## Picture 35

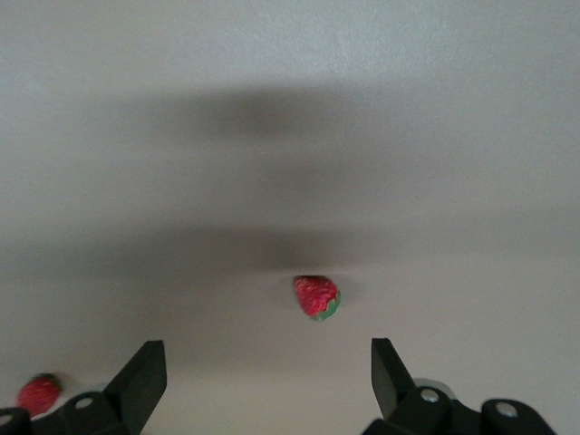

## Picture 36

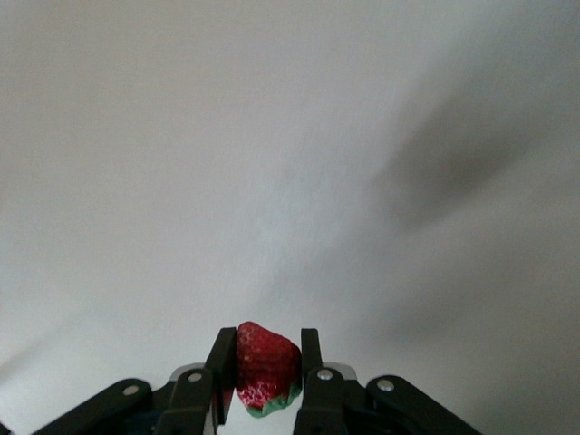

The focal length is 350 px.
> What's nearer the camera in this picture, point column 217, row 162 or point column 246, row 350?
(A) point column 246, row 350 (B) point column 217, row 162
(A)
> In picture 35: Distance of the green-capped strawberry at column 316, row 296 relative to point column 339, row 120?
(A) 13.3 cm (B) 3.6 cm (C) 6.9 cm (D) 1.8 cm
(A)
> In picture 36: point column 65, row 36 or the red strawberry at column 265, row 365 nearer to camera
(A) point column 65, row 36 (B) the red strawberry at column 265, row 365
(B)
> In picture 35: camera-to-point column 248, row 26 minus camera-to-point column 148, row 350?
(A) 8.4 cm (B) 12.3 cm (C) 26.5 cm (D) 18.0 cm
(A)
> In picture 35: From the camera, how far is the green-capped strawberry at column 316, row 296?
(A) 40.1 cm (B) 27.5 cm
(B)
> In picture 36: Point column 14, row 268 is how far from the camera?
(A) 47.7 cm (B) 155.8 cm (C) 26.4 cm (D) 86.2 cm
(A)
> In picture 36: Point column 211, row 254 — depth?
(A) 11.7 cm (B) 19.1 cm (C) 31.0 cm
(C)
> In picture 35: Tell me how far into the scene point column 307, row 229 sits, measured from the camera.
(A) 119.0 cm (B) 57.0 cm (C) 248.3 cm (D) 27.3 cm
(D)
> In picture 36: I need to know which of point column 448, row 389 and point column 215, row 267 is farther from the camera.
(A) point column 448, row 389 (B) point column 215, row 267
(B)
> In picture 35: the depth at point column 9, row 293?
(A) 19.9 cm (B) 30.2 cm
(B)
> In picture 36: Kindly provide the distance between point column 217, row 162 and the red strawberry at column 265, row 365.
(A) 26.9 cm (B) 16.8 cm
(B)
